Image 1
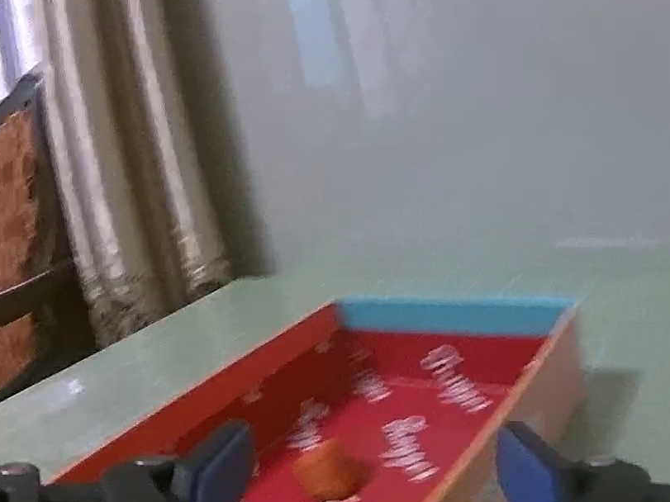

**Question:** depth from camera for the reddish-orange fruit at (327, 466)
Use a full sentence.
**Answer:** The camera sees the reddish-orange fruit at (327, 466) at a depth of 0.289 m.

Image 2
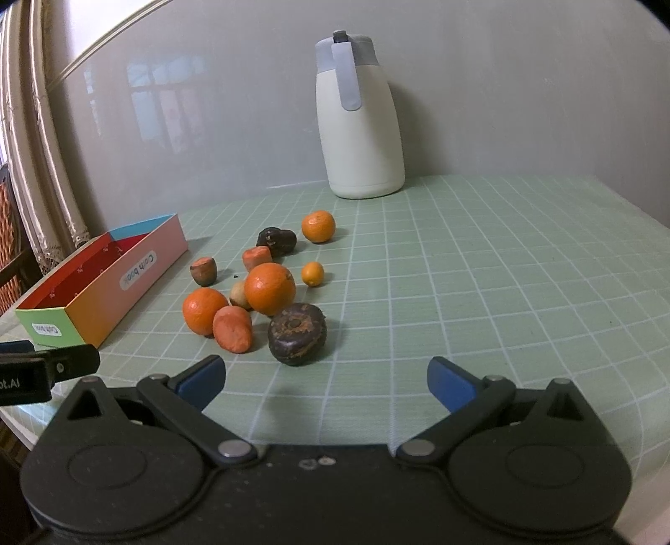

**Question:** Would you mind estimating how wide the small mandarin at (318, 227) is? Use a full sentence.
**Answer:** The estimated width of the small mandarin at (318, 227) is 0.038 m.

